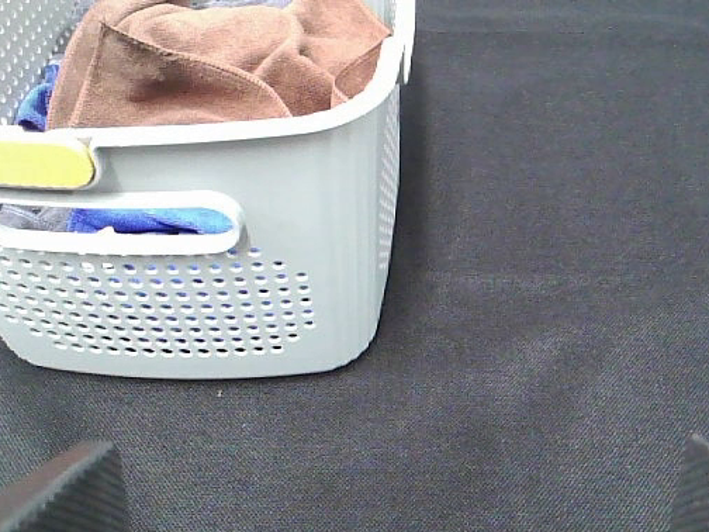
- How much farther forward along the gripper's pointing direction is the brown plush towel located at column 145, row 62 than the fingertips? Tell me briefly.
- Roughly 357 mm.
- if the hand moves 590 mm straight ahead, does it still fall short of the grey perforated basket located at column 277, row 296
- no
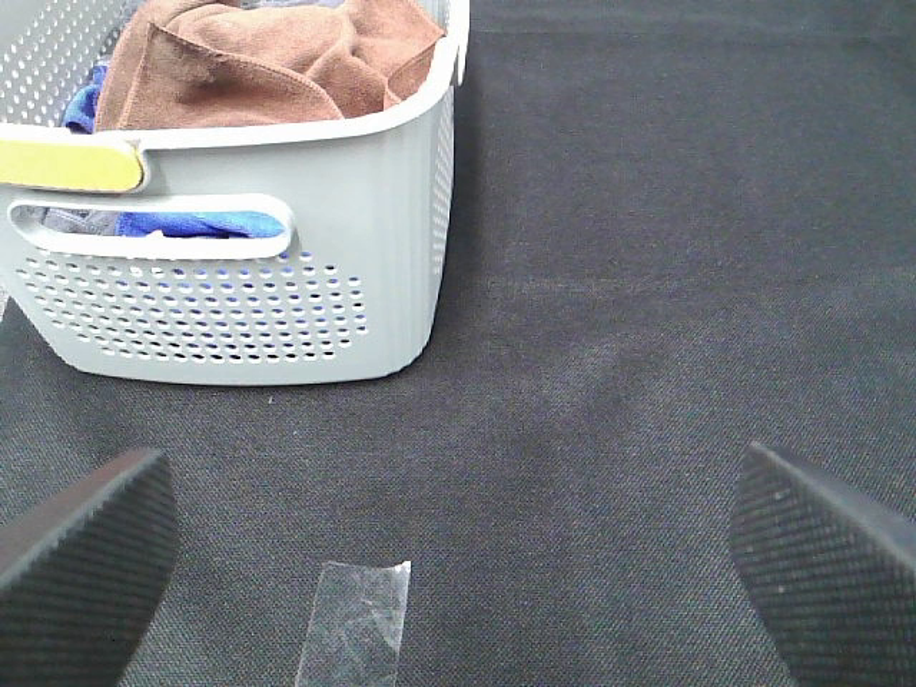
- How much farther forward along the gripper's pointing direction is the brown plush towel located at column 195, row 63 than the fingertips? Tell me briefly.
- Roughly 356 mm.
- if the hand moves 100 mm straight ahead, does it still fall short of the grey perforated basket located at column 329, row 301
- yes
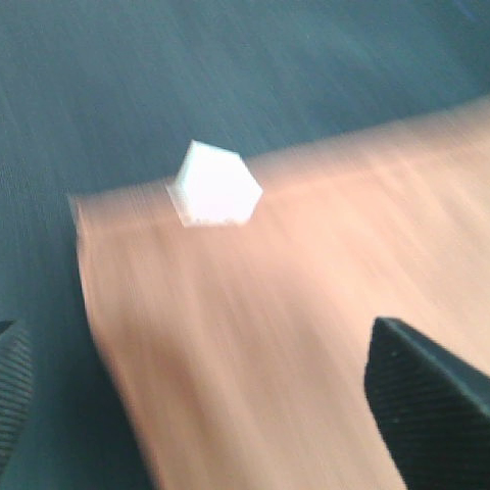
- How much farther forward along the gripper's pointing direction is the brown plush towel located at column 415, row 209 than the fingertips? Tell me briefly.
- Roughly 168 mm.
